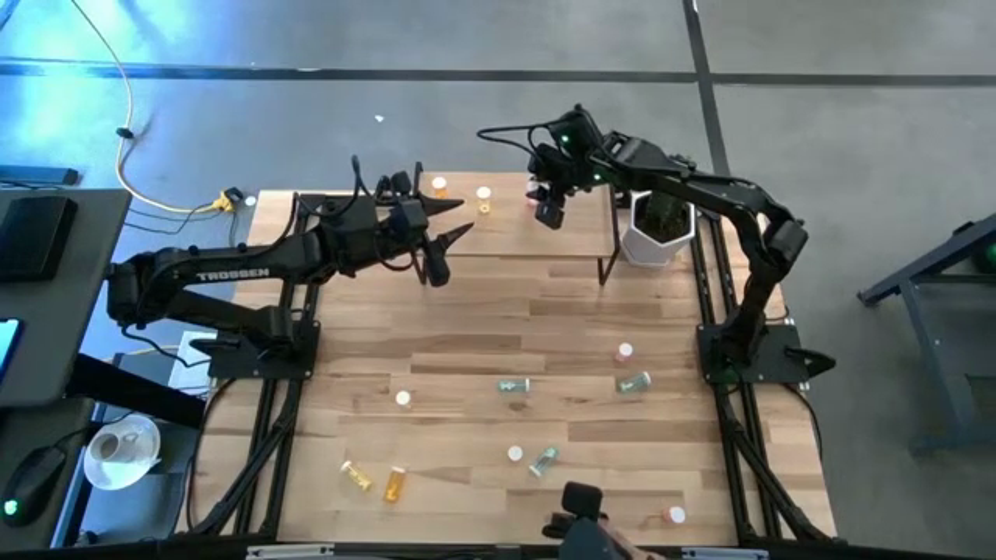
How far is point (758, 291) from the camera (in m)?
0.80
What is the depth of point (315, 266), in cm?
72.4
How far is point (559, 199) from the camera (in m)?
0.92
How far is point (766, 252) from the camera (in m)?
0.69
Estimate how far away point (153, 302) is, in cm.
67.3
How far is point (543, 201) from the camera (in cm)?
89.0
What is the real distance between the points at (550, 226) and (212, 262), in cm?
54.5
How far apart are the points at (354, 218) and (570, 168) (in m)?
0.39
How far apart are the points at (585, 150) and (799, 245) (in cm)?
34.3
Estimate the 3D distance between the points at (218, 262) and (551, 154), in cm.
55.1
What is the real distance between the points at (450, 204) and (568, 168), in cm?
22.1
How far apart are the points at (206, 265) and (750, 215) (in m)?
0.75
